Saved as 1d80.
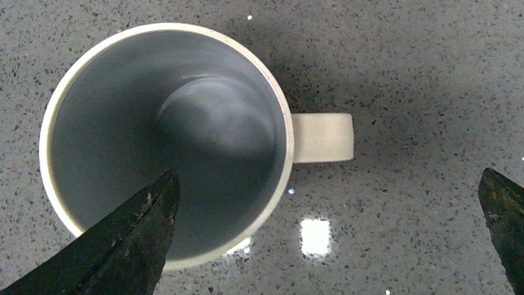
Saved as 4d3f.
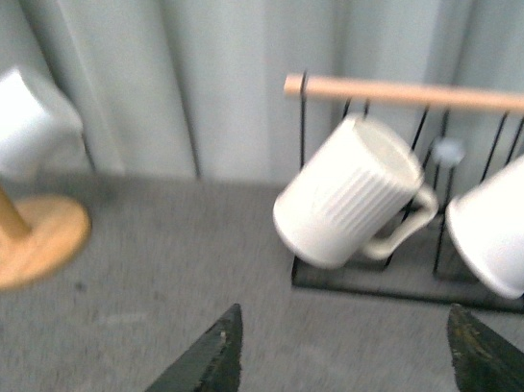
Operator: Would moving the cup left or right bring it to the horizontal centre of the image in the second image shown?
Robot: Left
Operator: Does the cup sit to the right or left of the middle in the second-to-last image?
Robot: Left
